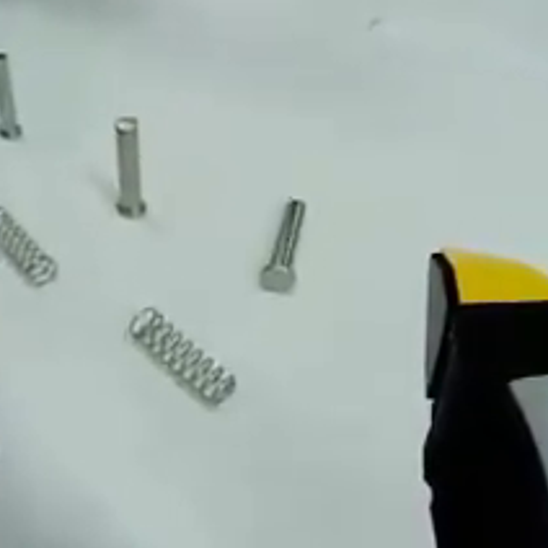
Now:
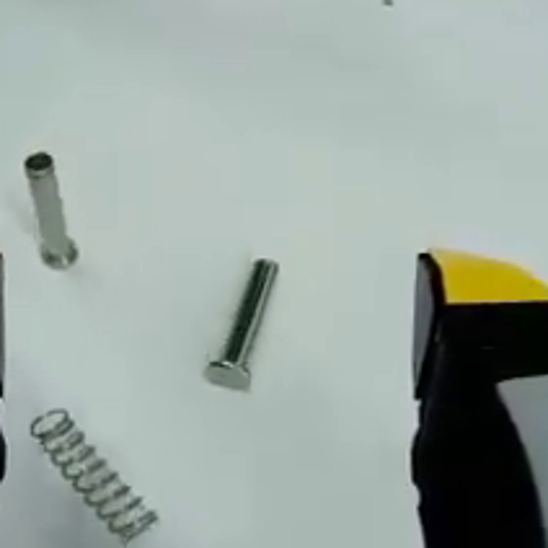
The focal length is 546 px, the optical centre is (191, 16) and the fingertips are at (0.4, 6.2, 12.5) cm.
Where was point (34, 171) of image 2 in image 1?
[121, 133]
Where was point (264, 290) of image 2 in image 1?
[297, 219]
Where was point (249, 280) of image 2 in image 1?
[285, 213]
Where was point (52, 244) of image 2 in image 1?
[128, 198]
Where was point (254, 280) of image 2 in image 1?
[289, 213]
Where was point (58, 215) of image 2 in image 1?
[135, 174]
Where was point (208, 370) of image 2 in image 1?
[261, 276]
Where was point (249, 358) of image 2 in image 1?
[292, 265]
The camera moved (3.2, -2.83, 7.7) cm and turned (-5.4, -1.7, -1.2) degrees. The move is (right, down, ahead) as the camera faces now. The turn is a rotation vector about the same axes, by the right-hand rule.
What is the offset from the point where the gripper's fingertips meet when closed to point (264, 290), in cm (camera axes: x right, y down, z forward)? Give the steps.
Same point in image 1: (297, 219)
Lens distortion: too large to triangulate
Depth ≈ 20.1 cm
Right of the camera ≈ 3.0 cm
Down from the camera ≈ 11.2 cm
From the fingertips = (right, down, depth) − fingertips = (3.0, 11.2, 20.1) − (0.4, 6.2, 12.5) = (2.6, 5.0, 7.6) cm
Would closing now pinch that exact spot? no
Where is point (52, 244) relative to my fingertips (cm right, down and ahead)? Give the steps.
Same point in image 1: (128, 198)
Lens distortion: too large to triangulate
Depth ≈ 20.8 cm
Right of the camera ≈ -5.8 cm
Down from the camera ≈ 9.5 cm
From the fingertips = (right, down, depth) − fingertips = (-5.8, 9.5, 20.8) − (0.4, 6.2, 12.5) = (-6.2, 3.3, 8.3) cm
Would closing now pinch that exact spot? no
